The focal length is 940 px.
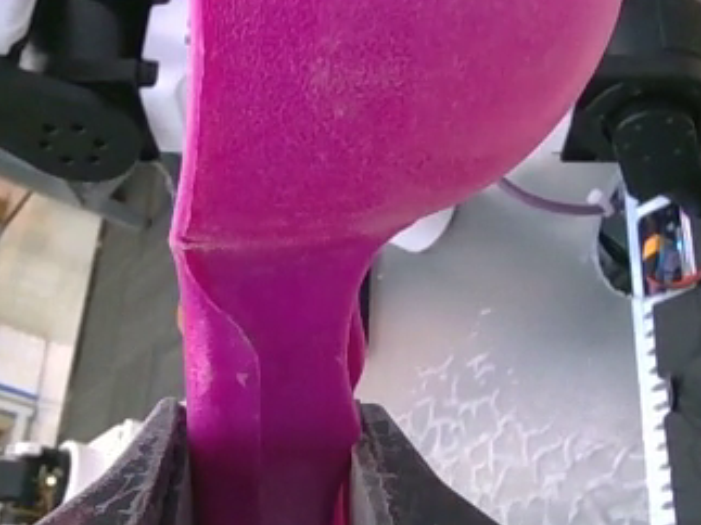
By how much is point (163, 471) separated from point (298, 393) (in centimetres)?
2.0

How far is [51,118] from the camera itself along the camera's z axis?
1.439ft

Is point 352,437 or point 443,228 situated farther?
point 443,228

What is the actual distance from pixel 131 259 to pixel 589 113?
12.495 ft

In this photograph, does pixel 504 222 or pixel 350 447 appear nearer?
pixel 350 447

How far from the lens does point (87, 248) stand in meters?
4.562

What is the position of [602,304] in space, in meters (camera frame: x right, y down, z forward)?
(0.150, 0.026, 0.568)

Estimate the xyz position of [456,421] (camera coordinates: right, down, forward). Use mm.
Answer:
(71, 108, 639)

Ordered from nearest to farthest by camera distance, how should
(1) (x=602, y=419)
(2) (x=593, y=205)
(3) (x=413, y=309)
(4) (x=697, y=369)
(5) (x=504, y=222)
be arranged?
(4) (x=697, y=369), (1) (x=602, y=419), (2) (x=593, y=205), (5) (x=504, y=222), (3) (x=413, y=309)

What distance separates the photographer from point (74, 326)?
437.7 cm

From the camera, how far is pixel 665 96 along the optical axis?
42.1 centimetres

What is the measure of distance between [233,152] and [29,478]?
0.980 metres

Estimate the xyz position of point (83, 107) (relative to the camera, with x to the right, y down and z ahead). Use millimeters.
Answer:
(-125, -72, 435)

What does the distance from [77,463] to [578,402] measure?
0.622 meters

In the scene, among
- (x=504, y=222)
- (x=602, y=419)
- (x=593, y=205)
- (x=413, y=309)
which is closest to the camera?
(x=602, y=419)

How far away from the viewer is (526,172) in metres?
0.670

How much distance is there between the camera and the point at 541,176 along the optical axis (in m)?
0.655

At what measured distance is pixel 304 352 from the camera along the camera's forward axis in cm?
11.6

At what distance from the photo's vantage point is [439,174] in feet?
0.358

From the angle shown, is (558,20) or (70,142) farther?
(70,142)

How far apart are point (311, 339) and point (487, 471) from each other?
1.659 ft

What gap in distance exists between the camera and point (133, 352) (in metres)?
3.635
